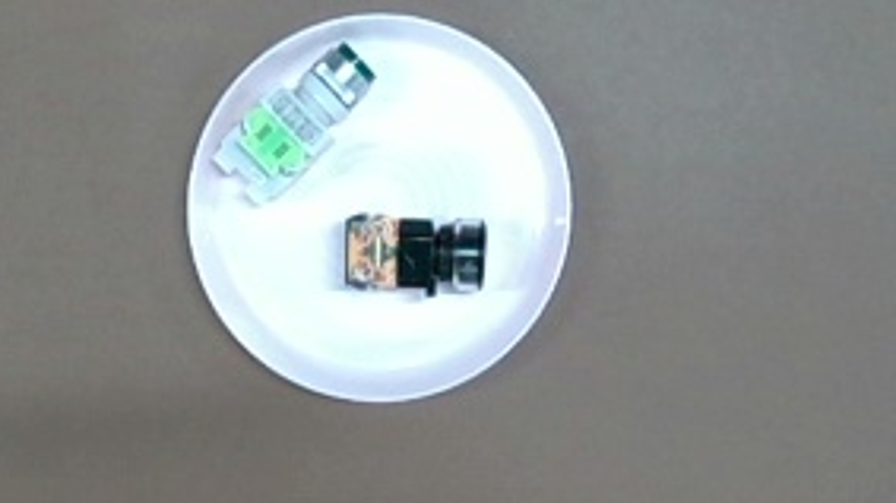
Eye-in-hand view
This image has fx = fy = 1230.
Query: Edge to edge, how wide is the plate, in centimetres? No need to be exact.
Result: 19 cm wide.
